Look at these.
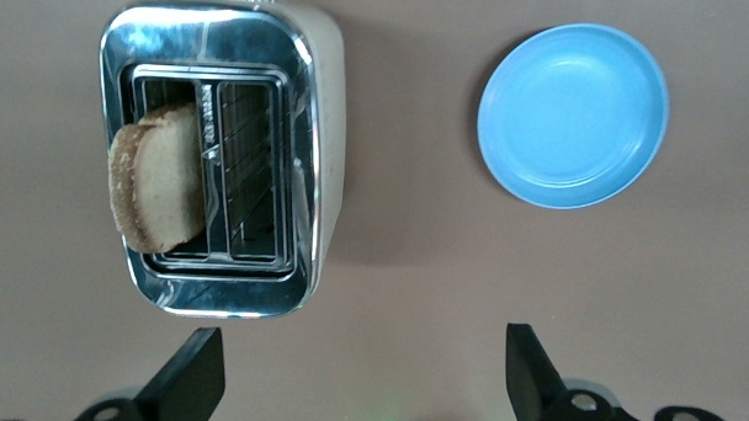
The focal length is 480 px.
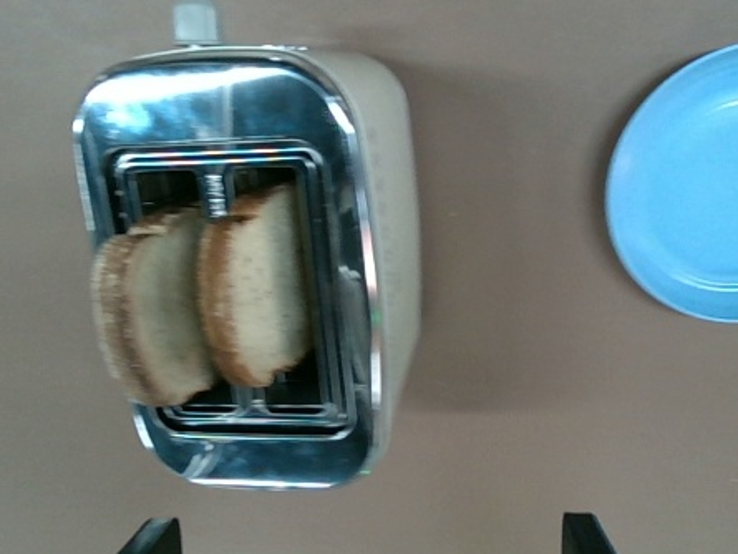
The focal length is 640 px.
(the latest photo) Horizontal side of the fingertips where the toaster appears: left
